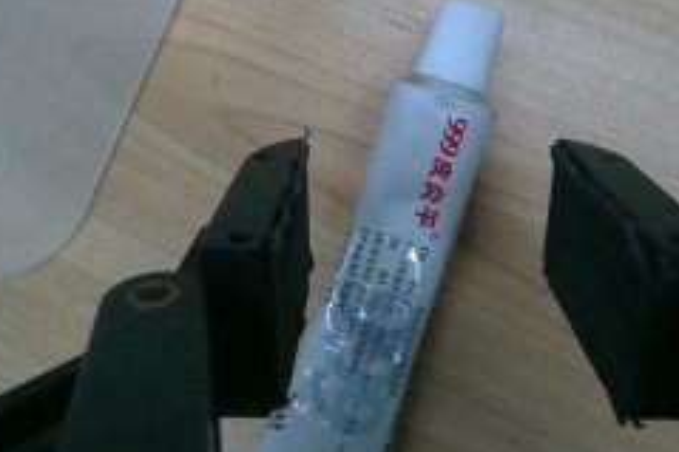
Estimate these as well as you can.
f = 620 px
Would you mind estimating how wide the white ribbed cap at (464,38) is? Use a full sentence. The real-world width of the white ribbed cap at (464,38) is close to 0.5 inches.
